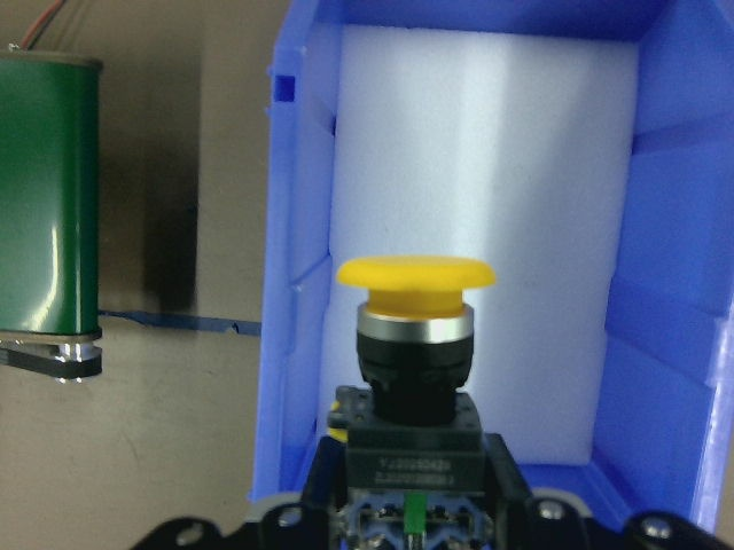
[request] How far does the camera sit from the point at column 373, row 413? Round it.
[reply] 0.14 m
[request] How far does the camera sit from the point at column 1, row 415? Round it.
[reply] 0.39 m
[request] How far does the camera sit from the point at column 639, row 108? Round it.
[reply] 0.31 m
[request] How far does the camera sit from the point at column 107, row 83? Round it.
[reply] 0.35 m
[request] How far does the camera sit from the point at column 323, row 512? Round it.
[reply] 0.11 m
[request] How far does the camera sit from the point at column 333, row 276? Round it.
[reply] 0.33 m
